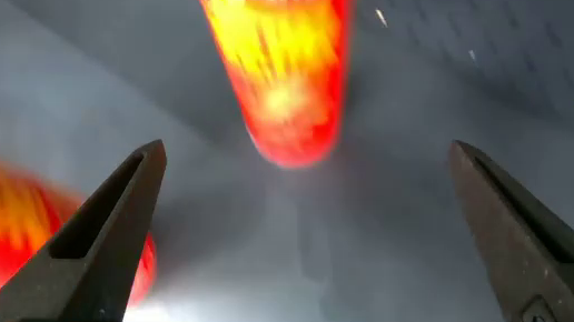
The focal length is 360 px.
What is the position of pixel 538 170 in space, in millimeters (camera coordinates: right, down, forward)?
(171, 7, 251)

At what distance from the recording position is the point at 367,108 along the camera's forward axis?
0.276 metres

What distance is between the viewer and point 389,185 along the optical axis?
0.827 ft

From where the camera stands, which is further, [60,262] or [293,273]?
[293,273]

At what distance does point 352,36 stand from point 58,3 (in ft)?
0.911

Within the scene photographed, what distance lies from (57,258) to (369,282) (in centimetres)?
19.2

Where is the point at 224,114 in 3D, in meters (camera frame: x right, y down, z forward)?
(-0.049, -0.035, 0.280)

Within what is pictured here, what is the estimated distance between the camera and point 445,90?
0.913 ft

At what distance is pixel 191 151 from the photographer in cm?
27.0

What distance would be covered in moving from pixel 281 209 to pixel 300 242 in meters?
0.026

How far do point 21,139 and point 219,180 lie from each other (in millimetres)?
168

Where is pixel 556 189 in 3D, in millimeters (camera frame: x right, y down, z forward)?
(179, 19, 246)

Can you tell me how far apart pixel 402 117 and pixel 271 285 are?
0.153 m

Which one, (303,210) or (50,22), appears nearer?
(303,210)

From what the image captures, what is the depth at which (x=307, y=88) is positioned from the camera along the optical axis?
18.5 centimetres

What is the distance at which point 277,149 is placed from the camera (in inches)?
9.64

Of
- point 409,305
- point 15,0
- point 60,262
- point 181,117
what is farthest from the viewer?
point 15,0

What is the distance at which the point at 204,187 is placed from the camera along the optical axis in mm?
258

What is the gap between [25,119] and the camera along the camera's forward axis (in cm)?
29.0

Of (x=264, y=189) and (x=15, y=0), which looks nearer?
(x=264, y=189)

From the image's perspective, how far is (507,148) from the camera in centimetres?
25.8

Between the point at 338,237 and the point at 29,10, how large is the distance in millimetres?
354

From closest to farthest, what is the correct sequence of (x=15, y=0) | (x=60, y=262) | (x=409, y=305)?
(x=60, y=262) < (x=409, y=305) < (x=15, y=0)
